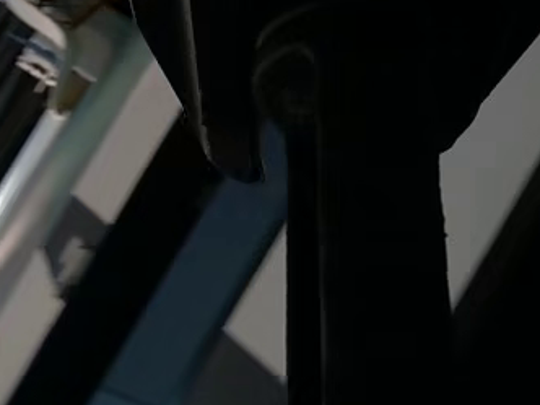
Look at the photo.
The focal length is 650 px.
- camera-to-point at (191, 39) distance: 2.7 inches
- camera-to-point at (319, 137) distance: 2.4 inches
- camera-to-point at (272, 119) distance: 2.7 inches
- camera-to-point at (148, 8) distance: 2.8 inches
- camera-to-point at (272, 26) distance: 2.6 inches
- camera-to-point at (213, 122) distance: 3.1 inches
